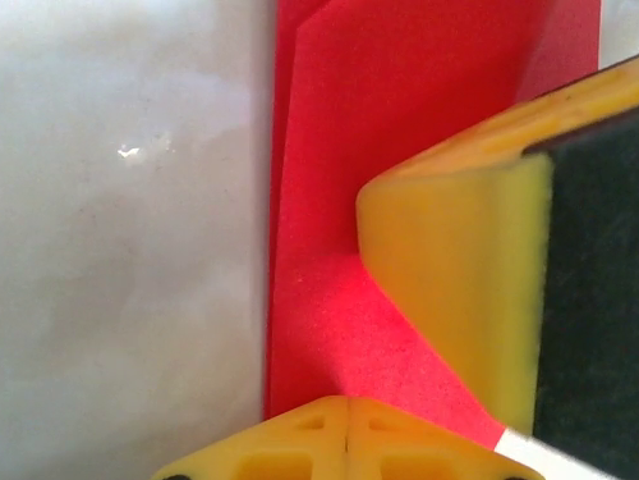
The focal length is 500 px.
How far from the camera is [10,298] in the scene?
6.6cm

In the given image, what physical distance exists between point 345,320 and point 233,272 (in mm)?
23

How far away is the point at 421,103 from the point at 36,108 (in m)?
0.06

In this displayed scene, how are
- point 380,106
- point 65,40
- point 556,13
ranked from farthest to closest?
1. point 556,13
2. point 380,106
3. point 65,40

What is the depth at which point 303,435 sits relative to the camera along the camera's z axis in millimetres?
75

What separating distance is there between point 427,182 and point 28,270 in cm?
5.3

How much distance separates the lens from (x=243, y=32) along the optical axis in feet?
0.26

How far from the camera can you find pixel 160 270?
75mm

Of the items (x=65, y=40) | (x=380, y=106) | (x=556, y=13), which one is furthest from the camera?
(x=556, y=13)

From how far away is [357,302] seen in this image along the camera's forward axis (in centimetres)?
9.2

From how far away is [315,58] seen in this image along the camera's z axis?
82 mm

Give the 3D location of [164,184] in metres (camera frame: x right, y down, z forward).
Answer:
(-0.022, -0.008, 0.074)

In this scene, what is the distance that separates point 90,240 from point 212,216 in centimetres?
1.8

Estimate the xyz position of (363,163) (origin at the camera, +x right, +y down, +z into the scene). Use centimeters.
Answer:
(0.8, -1.4, 8.9)

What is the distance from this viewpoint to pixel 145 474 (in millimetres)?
77

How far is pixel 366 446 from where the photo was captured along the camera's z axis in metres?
0.07

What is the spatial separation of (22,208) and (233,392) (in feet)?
0.14

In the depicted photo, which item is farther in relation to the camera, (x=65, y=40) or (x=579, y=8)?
(x=579, y=8)

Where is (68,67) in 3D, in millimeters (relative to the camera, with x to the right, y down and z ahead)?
(-33, -22, 66)

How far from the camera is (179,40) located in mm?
73

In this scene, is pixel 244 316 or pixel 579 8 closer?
pixel 244 316

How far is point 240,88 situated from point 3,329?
1.84 inches
